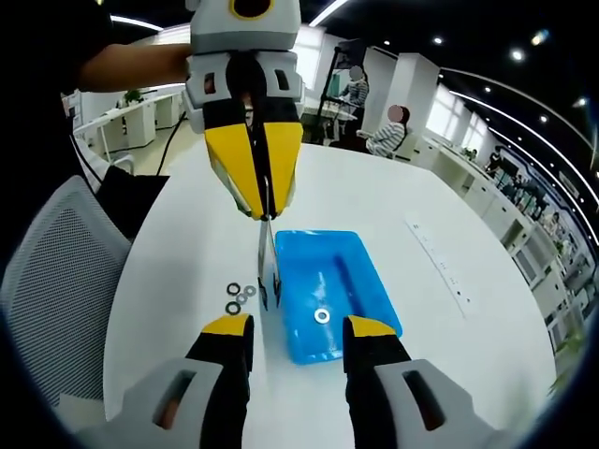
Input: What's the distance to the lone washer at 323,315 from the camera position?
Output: 9.1 inches
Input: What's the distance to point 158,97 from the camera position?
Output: 91.9 inches
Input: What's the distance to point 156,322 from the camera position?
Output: 6.8 inches
